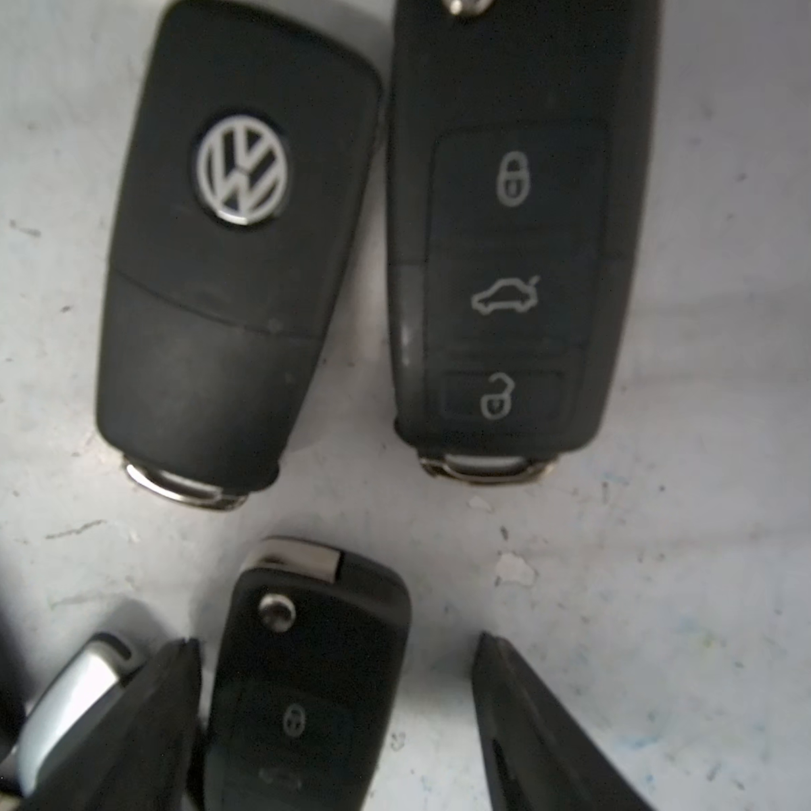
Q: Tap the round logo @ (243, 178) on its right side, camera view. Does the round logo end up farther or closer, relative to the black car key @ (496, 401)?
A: Farther
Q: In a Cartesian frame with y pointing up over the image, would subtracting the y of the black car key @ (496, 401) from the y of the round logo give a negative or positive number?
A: Positive
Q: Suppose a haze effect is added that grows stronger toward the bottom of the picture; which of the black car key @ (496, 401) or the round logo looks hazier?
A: The black car key
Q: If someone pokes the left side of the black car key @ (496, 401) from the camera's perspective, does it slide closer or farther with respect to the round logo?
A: Farther
